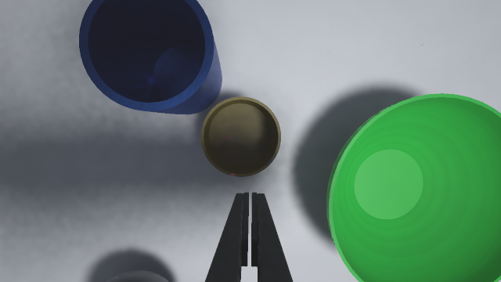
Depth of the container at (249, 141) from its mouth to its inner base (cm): 2.7 cm
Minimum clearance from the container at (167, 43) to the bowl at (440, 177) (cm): 7.3 cm
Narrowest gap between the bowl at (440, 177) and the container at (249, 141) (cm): 3.0 cm
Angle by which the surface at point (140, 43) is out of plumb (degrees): 1 deg
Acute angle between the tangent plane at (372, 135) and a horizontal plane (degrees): 47 deg
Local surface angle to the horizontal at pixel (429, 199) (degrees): 39 deg
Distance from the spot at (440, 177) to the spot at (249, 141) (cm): 13.0 cm
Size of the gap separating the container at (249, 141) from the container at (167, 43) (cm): 0.5 cm
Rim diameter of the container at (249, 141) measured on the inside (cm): 4.1 cm
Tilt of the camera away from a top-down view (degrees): 5 deg
